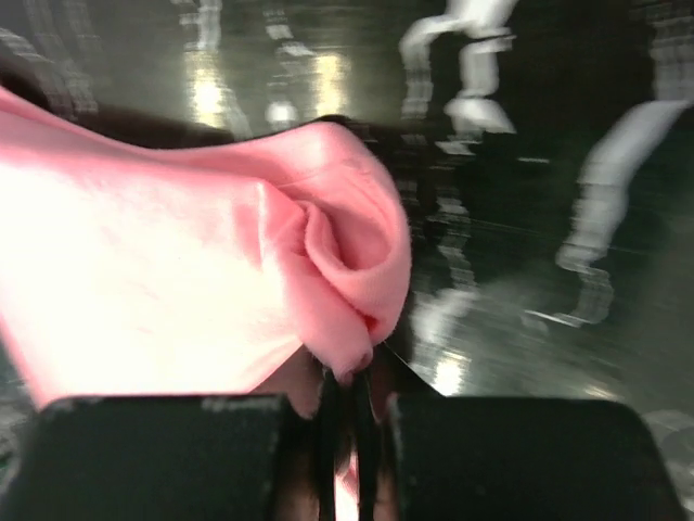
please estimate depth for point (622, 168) 10.7 cm
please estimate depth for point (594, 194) 11.2 cm
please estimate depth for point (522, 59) 10.1 cm
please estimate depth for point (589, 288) 12.6 cm
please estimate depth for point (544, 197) 11.7 cm
